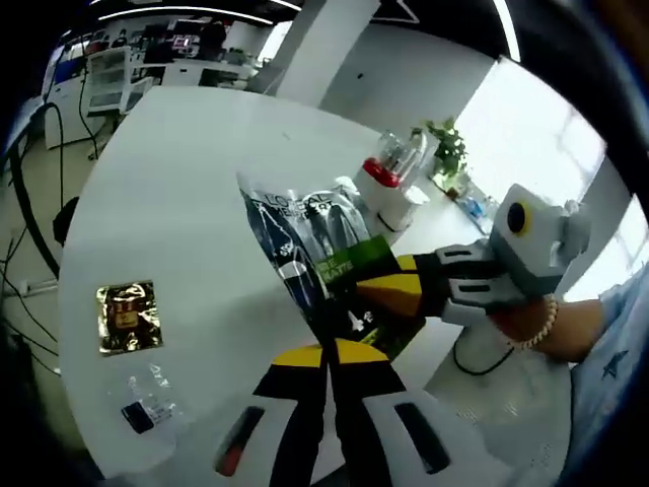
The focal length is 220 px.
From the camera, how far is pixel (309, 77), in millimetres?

around 2209 millimetres

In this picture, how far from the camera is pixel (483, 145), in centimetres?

around 179.1 centimetres

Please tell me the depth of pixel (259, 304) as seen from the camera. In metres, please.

around 0.185 metres

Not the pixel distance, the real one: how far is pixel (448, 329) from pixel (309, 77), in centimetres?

around 304.8 centimetres

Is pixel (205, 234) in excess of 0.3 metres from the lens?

no

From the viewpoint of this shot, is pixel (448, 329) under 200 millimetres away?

no

